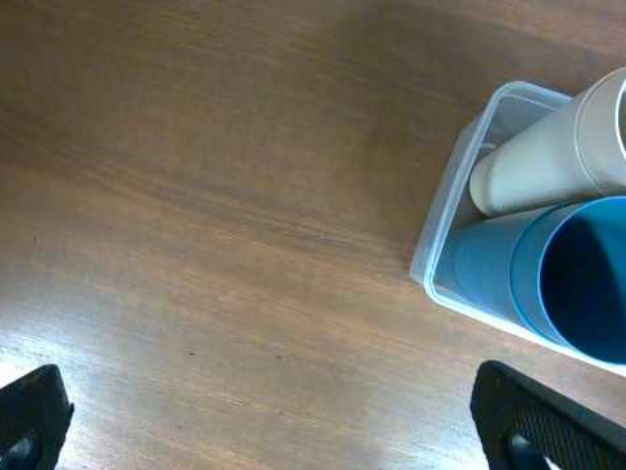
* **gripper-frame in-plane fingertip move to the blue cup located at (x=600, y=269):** Right 22.3 centimeters, down 7.4 centimeters.
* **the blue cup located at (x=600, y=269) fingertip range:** 29.4 centimeters.
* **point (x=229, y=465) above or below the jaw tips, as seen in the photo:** Below.
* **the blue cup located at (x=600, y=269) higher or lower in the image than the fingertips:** Higher.
